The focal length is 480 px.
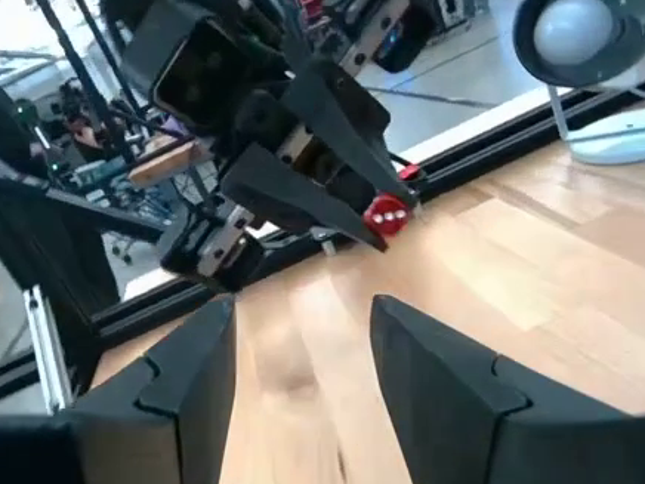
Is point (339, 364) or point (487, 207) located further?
point (487, 207)

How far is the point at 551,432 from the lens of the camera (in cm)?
5.6

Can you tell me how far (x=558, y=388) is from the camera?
0.071 m

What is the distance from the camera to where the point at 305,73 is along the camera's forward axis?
0.695 feet

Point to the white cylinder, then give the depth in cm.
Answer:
[599,30], 42.0 cm

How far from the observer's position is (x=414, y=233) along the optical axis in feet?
1.679

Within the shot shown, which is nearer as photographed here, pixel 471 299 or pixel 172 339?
pixel 172 339

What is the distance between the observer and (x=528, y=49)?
1.445 ft

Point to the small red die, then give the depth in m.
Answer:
[388,216], 0.184 m

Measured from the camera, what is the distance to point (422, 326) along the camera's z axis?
9.1cm

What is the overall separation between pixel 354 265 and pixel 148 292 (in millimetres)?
265

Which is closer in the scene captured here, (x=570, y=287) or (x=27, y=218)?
(x=570, y=287)

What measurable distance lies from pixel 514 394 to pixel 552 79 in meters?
0.434

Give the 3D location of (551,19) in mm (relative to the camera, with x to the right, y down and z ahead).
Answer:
(192, -189, 430)

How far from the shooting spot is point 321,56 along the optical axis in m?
0.216

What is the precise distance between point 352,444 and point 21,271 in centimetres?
40.0

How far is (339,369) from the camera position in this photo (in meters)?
0.371

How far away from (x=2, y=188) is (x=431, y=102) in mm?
3393

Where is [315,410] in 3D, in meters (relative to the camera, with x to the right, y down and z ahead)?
(-0.006, 0.119, 0.343)
